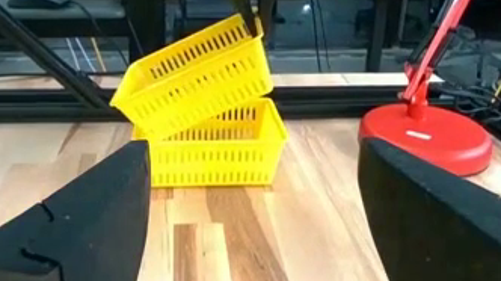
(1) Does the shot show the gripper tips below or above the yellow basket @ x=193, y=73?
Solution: The gripper tips appear below the yellow basket @ x=193, y=73 in the shot.
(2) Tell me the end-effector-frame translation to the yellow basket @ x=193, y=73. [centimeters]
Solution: Move 3.1 centimeters left, 10.1 centimeters down and 32.3 centimeters forward.
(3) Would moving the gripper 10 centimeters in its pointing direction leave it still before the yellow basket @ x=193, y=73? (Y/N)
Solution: Y.
